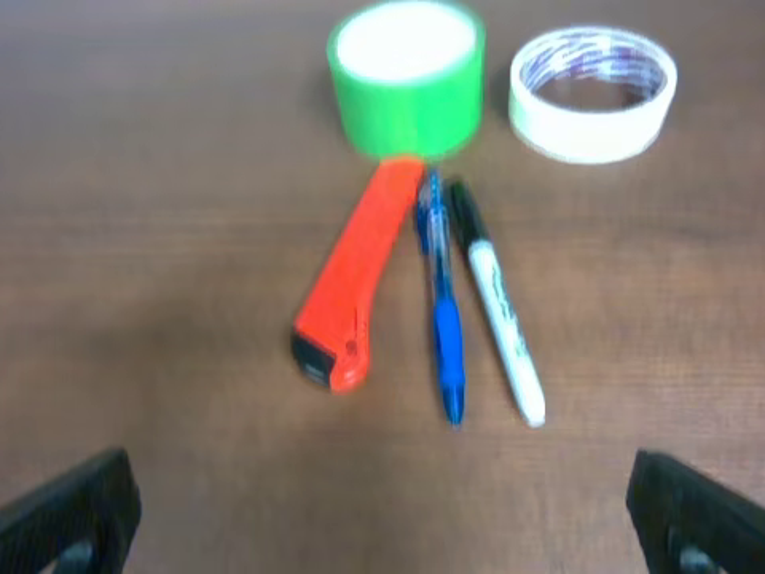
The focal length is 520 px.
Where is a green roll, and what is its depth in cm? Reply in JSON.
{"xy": [408, 45], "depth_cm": 29.6}
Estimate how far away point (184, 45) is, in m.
0.419
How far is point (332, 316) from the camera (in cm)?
23.2
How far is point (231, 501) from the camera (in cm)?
20.4
